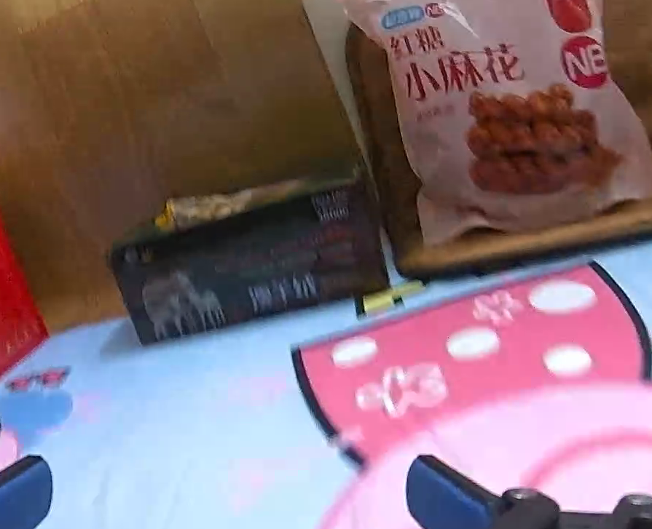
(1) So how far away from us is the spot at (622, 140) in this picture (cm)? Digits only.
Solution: 38.3
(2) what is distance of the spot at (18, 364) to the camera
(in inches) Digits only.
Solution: 17.7
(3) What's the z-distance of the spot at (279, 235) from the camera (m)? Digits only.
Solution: 0.382
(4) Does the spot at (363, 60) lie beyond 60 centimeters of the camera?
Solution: No
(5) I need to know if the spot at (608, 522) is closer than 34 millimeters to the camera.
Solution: No
